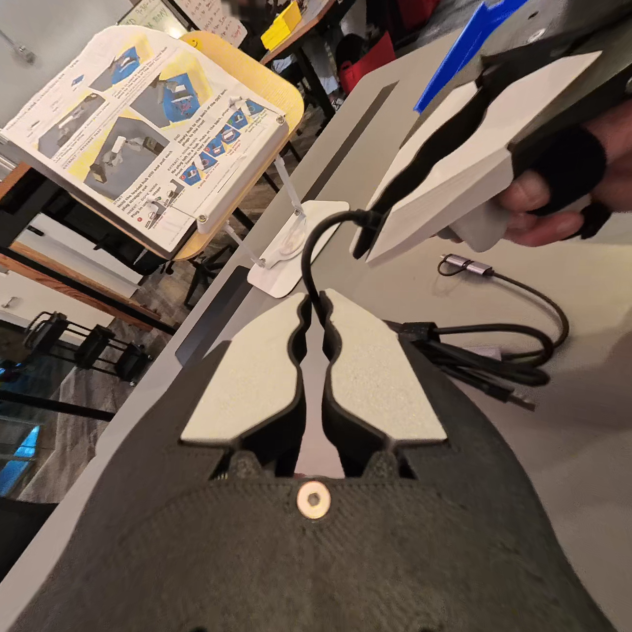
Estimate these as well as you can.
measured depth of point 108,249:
170.2cm
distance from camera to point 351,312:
10.8cm
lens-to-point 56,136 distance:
40.5cm
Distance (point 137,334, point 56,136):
281.8cm
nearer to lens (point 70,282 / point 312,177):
point 312,177
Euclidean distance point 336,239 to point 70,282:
183.8cm
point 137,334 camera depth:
276.6cm
